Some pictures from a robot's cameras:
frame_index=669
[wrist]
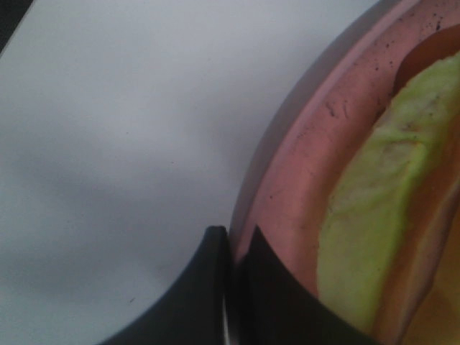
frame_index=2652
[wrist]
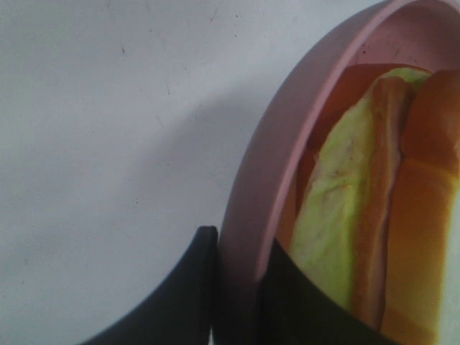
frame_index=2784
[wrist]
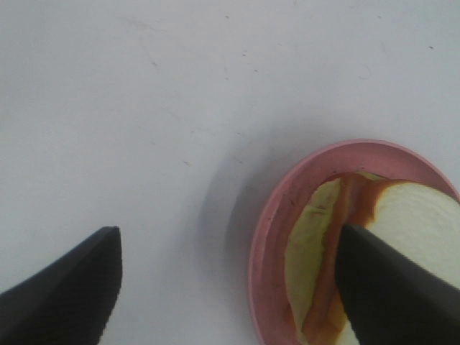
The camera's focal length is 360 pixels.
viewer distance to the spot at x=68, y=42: 26.8 centimetres
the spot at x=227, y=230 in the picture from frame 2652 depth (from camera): 9.7 centimetres
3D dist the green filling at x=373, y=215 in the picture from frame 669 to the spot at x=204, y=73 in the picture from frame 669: 12.7 centimetres
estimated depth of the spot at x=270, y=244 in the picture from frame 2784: 27.5 centimetres
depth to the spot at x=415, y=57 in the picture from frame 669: 11.5 centimetres
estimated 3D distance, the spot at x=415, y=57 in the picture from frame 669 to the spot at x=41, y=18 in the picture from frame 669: 16.6 centimetres
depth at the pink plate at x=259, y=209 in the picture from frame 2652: 8.8 centimetres
